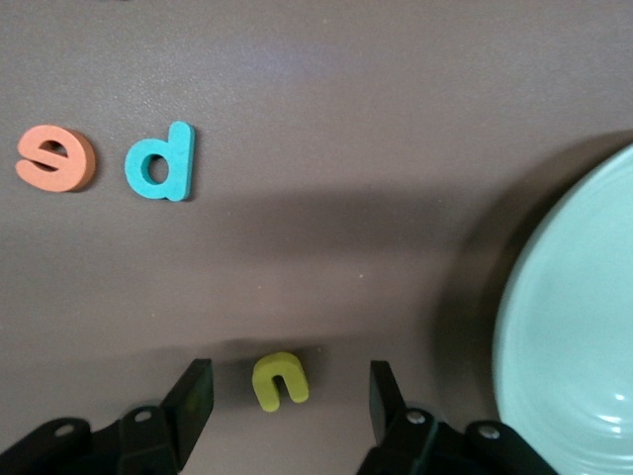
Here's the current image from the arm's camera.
(1) Looking at this shot, is the orange letter on the right side of the fingertips? Reply YES or NO.
Solution: NO
(2) Toward which side of the photo does the green plate at column 574, row 328 have to be moved to sit in line with the gripper?
Solution: left
(3) To drag the orange letter across to the green plate at column 574, row 328, does it go up or down in the image?
Solution: down
